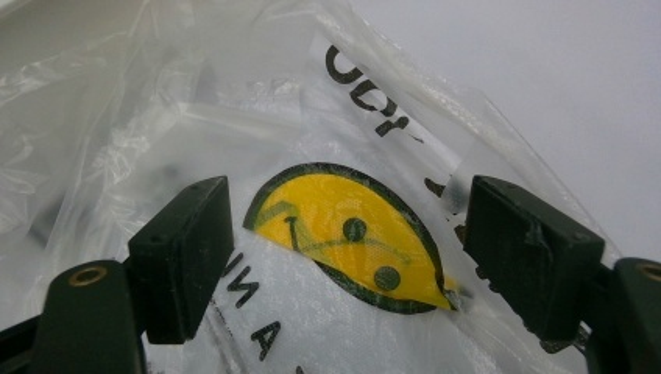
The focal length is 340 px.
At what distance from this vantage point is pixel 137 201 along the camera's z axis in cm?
16.4

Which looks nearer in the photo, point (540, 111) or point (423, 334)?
point (423, 334)

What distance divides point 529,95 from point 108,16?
216mm

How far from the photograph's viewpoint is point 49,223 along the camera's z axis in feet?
0.518

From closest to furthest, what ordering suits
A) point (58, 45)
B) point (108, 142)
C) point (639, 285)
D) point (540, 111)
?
point (639, 285)
point (58, 45)
point (108, 142)
point (540, 111)

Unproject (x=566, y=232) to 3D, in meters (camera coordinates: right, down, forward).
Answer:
(0.048, 0.009, 0.068)

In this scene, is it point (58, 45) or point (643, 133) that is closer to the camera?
point (58, 45)

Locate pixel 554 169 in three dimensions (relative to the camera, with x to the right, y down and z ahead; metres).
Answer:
(0.115, -0.009, 0.173)

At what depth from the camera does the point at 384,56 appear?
0.149 meters

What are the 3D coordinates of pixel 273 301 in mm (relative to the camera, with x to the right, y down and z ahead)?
(-26, 53, 157)

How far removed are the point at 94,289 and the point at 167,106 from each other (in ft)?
0.423

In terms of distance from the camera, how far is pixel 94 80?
0.150 m

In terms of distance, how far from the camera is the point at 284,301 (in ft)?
0.513

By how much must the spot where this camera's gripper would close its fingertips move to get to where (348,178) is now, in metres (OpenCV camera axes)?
(0.001, -0.011, 0.062)

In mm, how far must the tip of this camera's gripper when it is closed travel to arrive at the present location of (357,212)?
56

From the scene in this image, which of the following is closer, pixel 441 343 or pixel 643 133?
pixel 441 343

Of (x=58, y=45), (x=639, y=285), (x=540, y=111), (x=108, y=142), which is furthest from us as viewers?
(x=540, y=111)

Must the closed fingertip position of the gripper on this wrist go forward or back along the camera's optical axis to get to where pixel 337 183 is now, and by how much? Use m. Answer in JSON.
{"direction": "forward", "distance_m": 0.062}

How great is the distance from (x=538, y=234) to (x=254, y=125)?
0.476ft

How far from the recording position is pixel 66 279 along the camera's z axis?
0.208 feet

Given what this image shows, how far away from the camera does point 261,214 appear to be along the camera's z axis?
0.562 ft

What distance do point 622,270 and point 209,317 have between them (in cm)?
15.1

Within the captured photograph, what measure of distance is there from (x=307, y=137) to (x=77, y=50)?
0.359 feet

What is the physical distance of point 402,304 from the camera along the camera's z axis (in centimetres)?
15.2

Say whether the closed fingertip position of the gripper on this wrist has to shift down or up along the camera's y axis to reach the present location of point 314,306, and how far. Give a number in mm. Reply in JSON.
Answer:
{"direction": "down", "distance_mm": 48}

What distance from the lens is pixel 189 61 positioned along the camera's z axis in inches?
6.88

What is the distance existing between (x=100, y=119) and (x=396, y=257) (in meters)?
0.153
